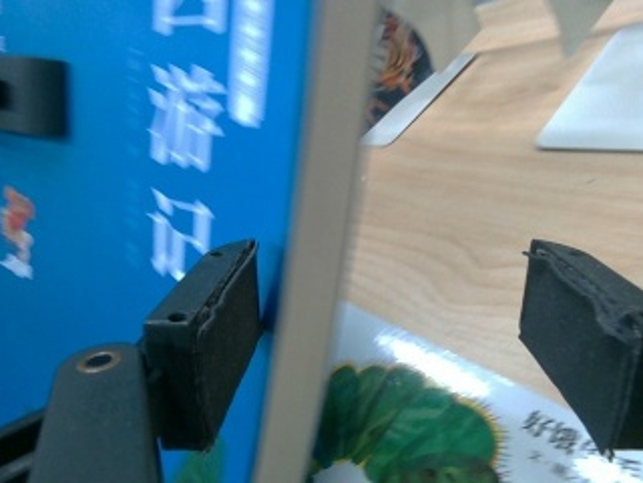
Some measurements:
Does the camera see the point at (485, 109) from a shorter distance than the point at (539, 157)?
no
How far is the blue book @ (131, 151) from me, looking through this camera (centimetres)?
14.2 cm
what depth is the point at (487, 274) at
[centimetres]
21.3 cm
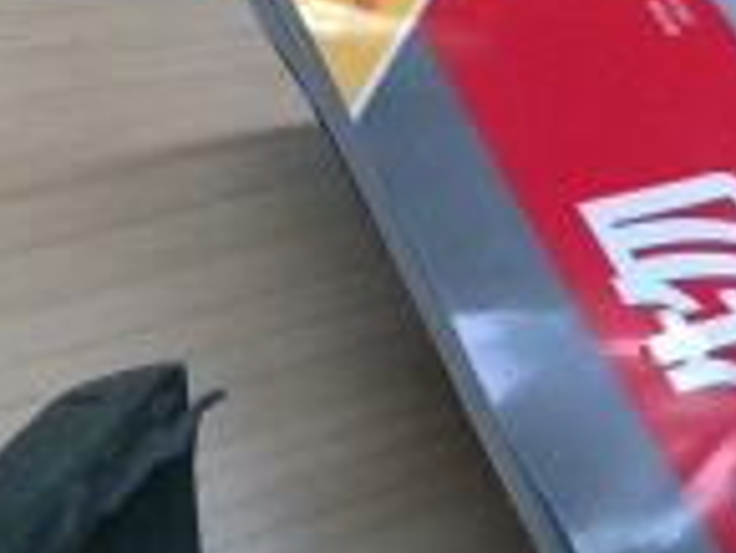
Does the camera see the point at (560, 276) from a shorter distance than the point at (53, 43)?
yes
How far is the point at (708, 489) from me, looking through this camera (centimetres)?
12.0 cm
what depth is the point at (667, 134) at
[centimetres]
15.1 cm
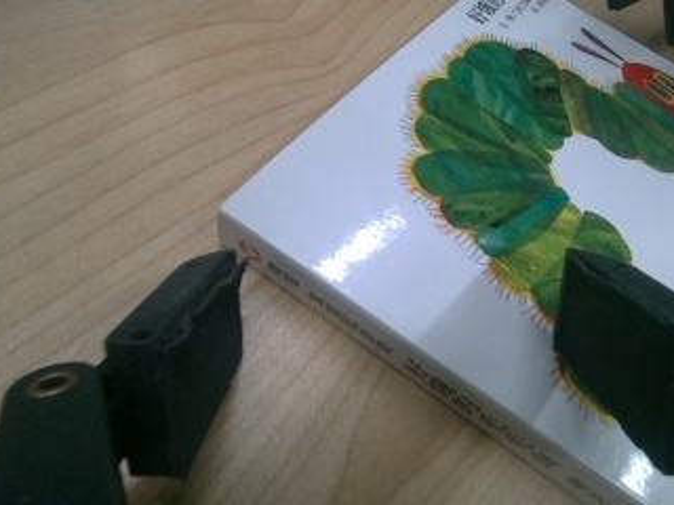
How far is the book @ (493, 179) from me, looking through this camera (centimetres)?
12.3 cm
what depth is the point at (451, 280) at
[centimetres]
10.6 cm
